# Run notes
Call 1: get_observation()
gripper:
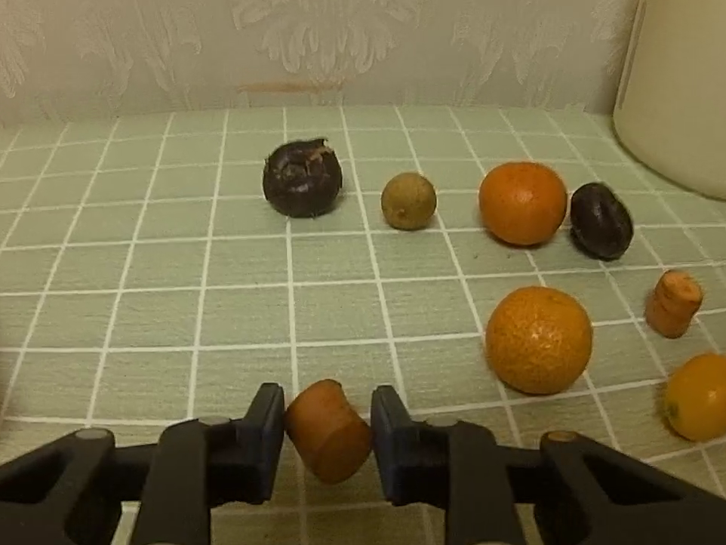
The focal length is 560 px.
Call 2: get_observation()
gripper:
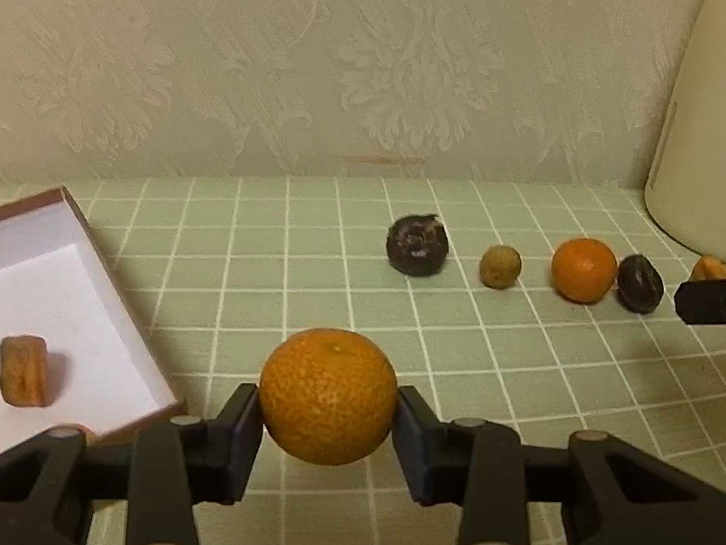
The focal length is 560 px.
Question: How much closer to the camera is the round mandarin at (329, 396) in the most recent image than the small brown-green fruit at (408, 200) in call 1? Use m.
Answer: 0.120 m

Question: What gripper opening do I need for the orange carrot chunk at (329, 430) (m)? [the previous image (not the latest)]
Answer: 0.018 m

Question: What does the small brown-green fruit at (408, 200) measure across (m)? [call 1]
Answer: 0.027 m

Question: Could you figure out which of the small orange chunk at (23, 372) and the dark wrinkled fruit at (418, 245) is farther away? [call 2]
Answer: the dark wrinkled fruit

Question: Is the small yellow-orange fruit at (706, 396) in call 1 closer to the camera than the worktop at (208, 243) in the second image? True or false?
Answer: true

